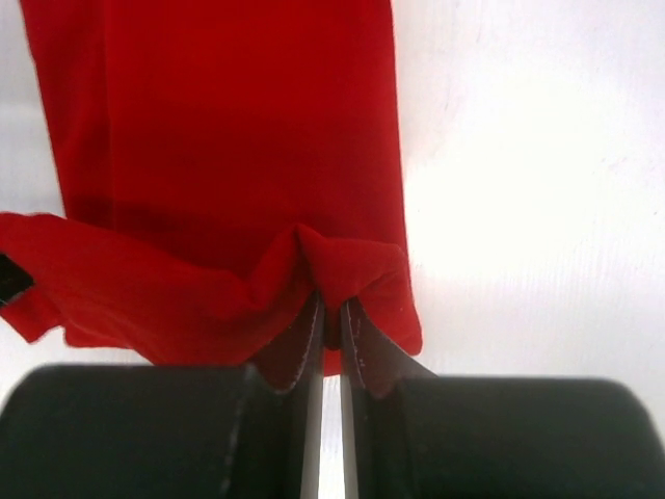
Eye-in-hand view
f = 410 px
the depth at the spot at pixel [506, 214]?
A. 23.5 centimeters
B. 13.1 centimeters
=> A
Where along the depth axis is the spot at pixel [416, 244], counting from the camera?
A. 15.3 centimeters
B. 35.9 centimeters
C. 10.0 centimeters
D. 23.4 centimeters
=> D
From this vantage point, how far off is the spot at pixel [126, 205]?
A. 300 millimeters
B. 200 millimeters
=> B
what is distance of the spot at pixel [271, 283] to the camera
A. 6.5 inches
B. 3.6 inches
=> A
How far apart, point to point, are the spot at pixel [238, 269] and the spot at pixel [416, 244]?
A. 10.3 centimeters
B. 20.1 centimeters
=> A
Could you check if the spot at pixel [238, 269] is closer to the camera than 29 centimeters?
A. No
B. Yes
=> B
